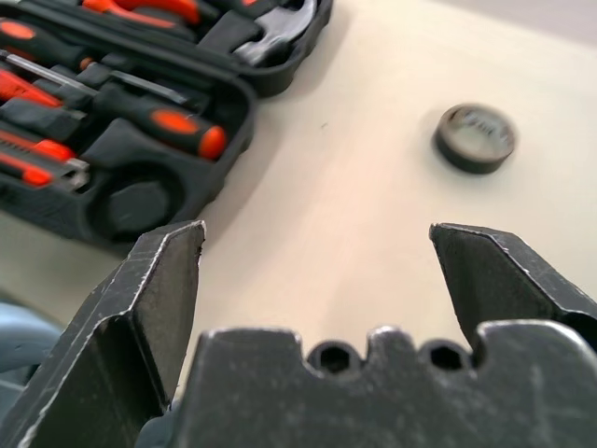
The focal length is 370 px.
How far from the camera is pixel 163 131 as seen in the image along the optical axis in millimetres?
235

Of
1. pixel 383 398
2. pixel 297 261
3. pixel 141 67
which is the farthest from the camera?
pixel 141 67

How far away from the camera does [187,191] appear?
0.218 metres

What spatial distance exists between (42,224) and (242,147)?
12.1 cm

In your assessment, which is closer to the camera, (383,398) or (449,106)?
(383,398)

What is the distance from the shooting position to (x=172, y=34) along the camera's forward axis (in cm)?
27.5

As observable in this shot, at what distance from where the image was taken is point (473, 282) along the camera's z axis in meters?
0.083

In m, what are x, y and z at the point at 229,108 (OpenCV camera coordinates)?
(-0.045, -0.078, 0.258)

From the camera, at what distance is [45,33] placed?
10.83 inches

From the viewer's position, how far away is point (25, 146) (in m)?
0.229

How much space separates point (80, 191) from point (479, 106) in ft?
0.901

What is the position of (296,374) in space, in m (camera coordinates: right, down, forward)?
(0.000, 0.020, 0.048)

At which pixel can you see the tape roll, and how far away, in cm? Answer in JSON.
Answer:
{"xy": [476, 138], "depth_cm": 26.1}

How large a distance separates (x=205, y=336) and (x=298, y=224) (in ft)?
0.589

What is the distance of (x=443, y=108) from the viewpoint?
28.7cm

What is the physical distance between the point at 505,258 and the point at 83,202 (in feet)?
0.707

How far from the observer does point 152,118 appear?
23.8 centimetres
